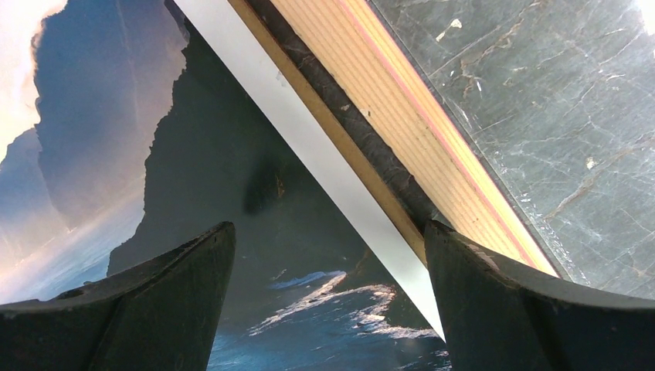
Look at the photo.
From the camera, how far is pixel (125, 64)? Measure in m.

0.129 meters

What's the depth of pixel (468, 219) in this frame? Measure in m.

0.143 meters

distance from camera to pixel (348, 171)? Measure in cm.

13.7 centimeters

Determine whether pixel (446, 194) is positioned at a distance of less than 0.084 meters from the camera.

No

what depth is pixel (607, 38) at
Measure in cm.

10.4 centimeters

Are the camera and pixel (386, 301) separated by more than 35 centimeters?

No

